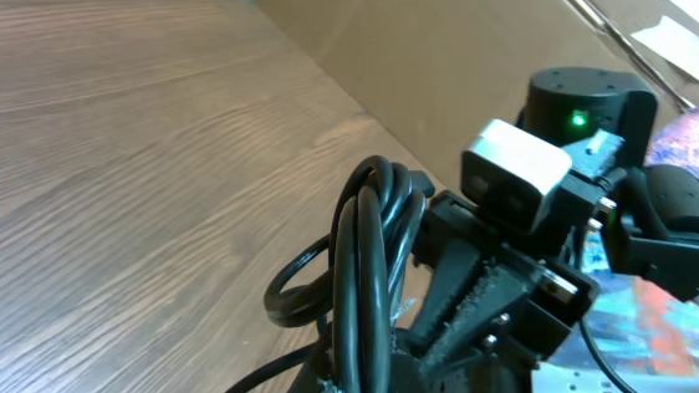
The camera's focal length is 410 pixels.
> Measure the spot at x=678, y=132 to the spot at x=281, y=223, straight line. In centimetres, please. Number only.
74.5
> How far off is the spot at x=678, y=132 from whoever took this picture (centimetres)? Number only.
72.3
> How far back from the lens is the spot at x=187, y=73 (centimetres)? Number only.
65.9
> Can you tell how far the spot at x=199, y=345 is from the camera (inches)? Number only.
16.4
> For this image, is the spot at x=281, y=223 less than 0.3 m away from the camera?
No
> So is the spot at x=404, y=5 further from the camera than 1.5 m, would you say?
No
